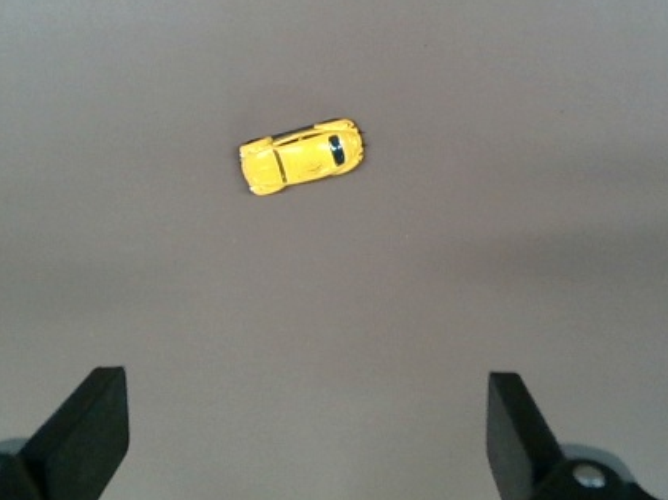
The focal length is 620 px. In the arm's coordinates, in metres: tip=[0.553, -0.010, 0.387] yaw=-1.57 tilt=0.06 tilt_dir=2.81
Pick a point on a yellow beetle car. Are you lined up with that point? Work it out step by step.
Yellow beetle car: at (326, 150)
Going straight down, the gripper lands at: (344, 159)
Gap right in the image ≈ -0.015 m
Gap up in the image ≈ 0.009 m
Image right, in the arm's axes = (cos(yaw), sin(yaw)) = (cos(-1.57), sin(-1.57)) = (0.001, -1.000)
Image up, in the arm's axes = (-sin(yaw), cos(yaw)) = (1.000, 0.001)
Move = gap right × image right + gap up × image up = -0.015 × (0.001, -1.000) + 0.009 × (1.000, 0.001) = (0.009, 0.015) m
Goal = tip + move = (0.553, -0.010) + (0.009, 0.015) = (0.562, 0.005) m
Distance to move = √(0.009² + 0.015²) = 0.017 m
Lined up (within 0.02 m)? 0.017 < 0.02, so yes
